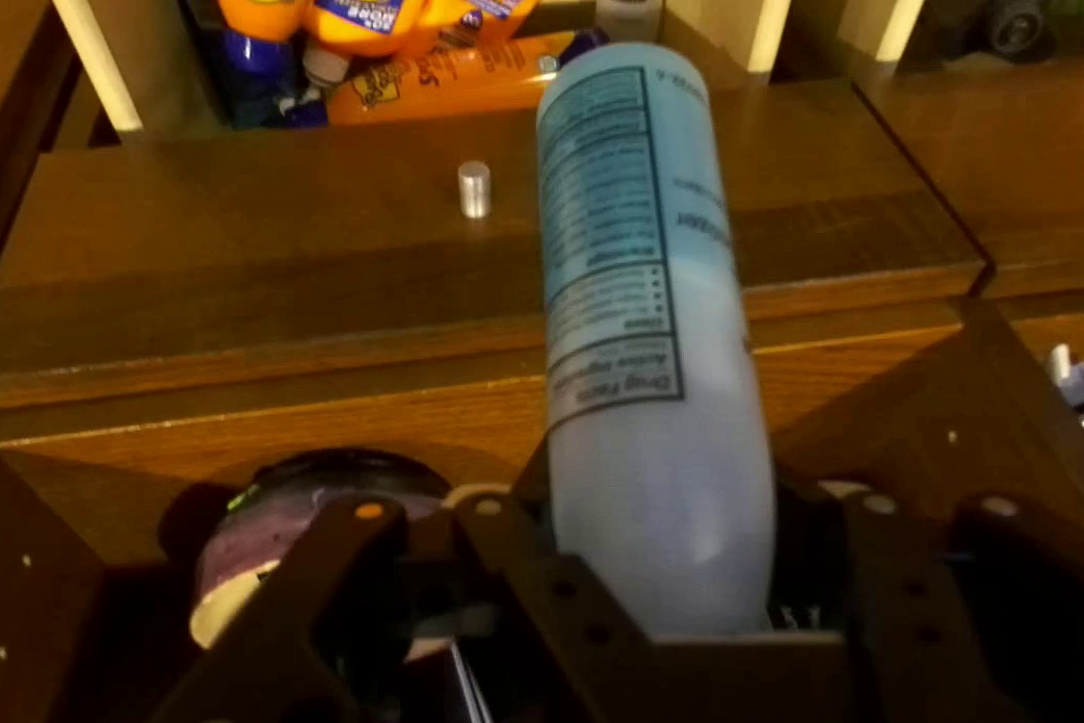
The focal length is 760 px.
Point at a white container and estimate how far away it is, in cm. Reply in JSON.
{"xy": [657, 433], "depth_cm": 13.3}
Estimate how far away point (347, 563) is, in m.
0.108
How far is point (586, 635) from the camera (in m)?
0.088
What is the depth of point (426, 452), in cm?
28.6
